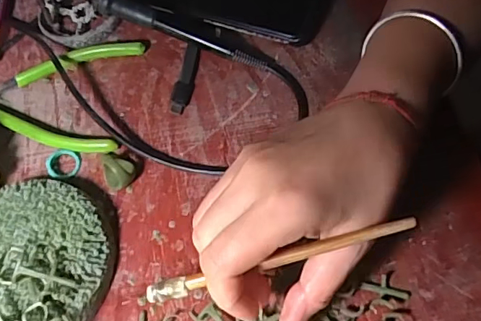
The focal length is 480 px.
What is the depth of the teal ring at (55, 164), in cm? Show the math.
Edges: (45, 164), (81, 164)
Real size parallel to the image plane ≈ 2.5 cm
Size in pixels = 81 − 45 = 36 px
Distance = focal length × real size ÷ size in pixels = 480 × 2.5 ÷ 36 = 33.3 cm
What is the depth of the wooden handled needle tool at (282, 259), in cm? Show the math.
Edges: (146, 295), (416, 223)
Real size parallel to the image plane ≈ 14.0 cm
Size in pixels = √((416 − 146)² + (295 − 223)²) = 279 px
Distance = focal length × real size ÷ size in pixels = 480 × 14.0 ÷ 279 = 24.1 cm
